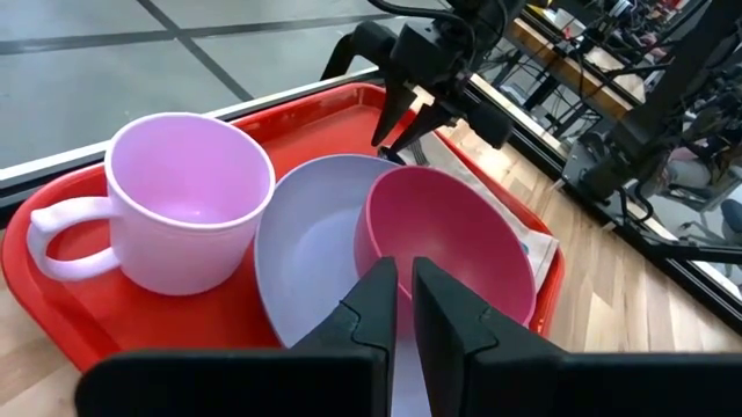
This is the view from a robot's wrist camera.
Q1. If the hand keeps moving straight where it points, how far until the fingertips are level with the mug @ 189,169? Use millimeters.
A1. around 151 mm

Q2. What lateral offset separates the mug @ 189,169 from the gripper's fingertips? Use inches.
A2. 5.3 in left

